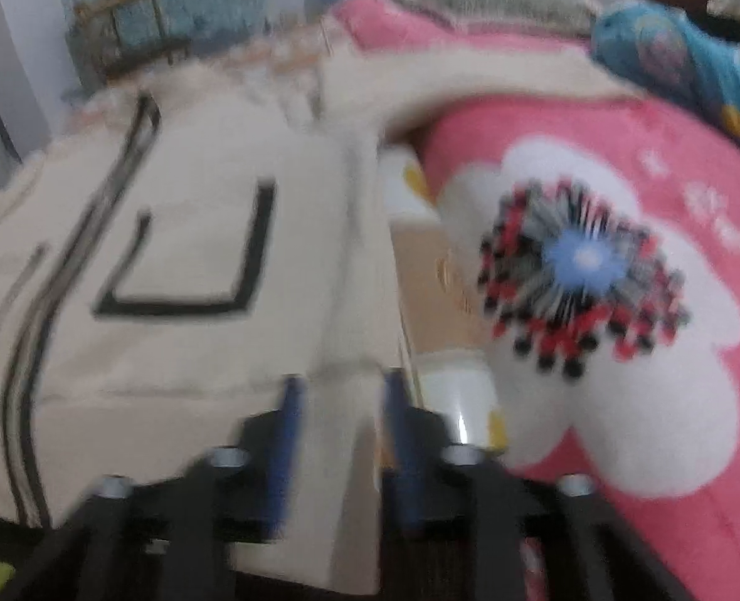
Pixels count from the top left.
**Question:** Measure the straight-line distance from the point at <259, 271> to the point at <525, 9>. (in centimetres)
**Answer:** It's about 81.8 cm.

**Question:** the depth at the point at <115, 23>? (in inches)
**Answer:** Estimated at 53.0 in.

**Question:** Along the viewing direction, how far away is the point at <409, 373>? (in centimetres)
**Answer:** 17.4 cm.

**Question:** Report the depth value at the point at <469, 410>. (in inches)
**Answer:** Maybe 6.3 in.

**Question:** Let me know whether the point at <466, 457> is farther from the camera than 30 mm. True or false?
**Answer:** true

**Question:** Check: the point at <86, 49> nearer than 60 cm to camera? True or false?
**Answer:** false

